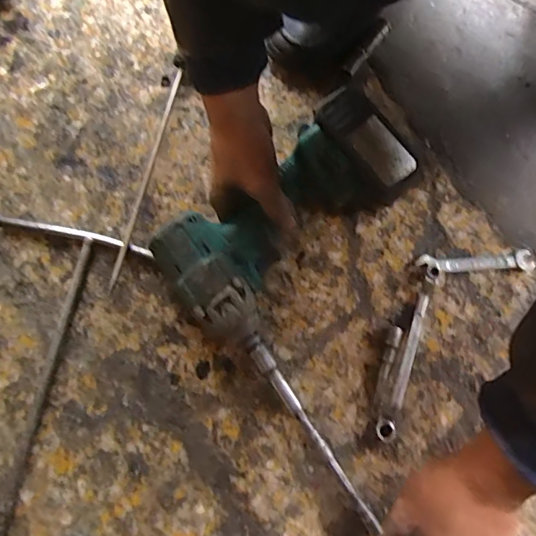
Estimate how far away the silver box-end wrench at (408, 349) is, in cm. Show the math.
Edge pixels: (431, 258), (383, 442)
Physical span parallel to the image plane ≈ 18.0 cm
Span in pixels = sqrt((431 - 383)^2 + (442 - 258)^2) = 190 px
Focal length ≈ 460 px
Depth = focal length * physical span / span in pixels = 460 * 18.0 / 190 = 43.6 cm
